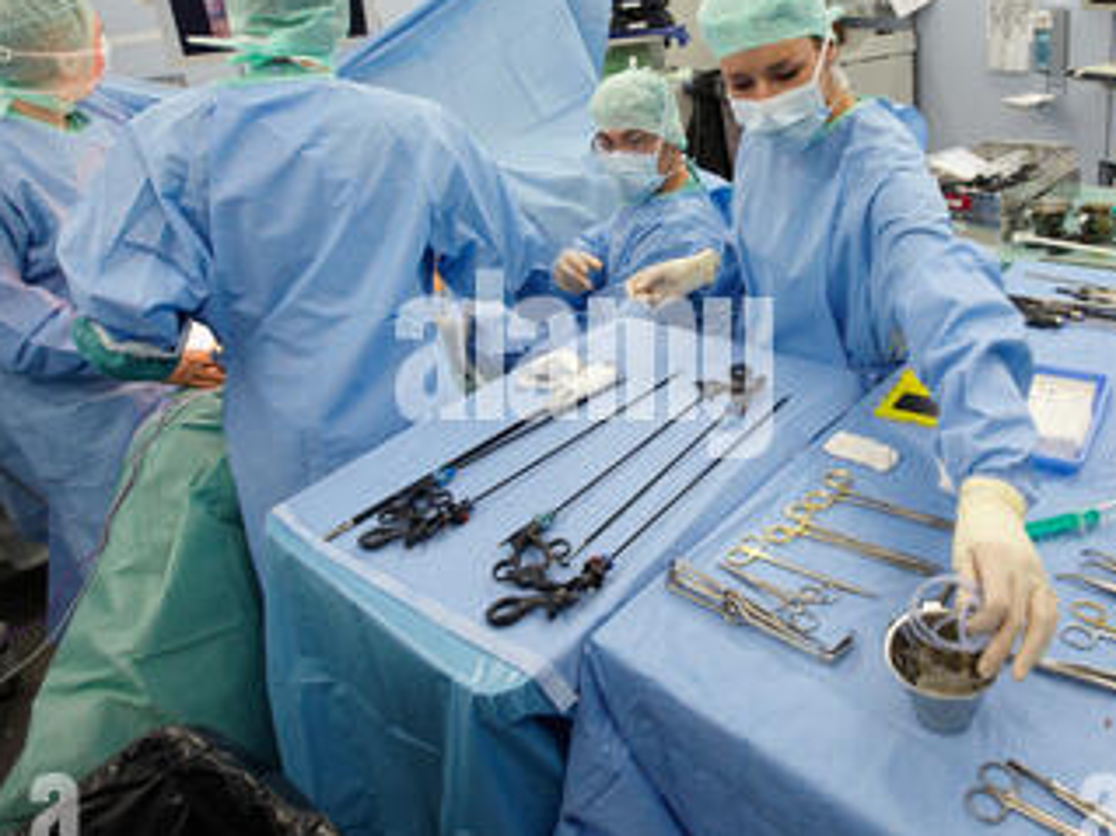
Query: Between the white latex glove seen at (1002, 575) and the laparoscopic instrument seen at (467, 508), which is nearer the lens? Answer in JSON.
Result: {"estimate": "white latex glove"}
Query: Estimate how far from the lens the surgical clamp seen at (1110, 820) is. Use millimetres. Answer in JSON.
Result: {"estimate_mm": 757}
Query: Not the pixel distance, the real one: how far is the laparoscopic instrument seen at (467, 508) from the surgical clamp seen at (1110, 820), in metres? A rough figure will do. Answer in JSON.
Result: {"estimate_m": 0.70}
